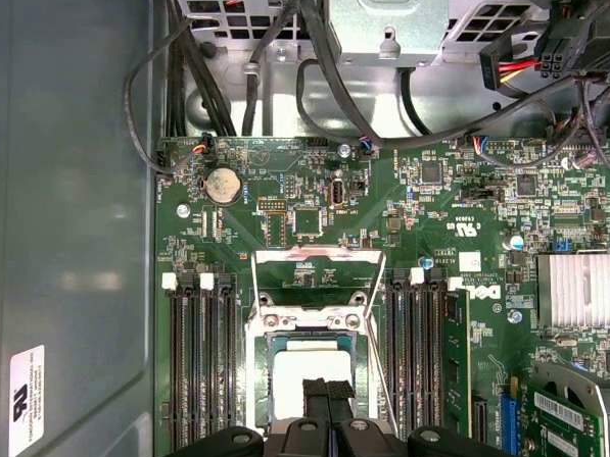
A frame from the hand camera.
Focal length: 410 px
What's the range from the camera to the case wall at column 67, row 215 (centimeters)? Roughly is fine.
15 centimeters

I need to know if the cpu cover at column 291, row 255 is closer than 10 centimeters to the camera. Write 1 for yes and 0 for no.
0

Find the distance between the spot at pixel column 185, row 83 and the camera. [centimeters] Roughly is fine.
26 centimeters

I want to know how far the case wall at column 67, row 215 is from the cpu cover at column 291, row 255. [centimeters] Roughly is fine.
12 centimeters

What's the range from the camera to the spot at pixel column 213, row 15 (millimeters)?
226 millimeters

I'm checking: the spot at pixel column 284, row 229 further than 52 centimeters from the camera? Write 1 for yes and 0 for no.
0

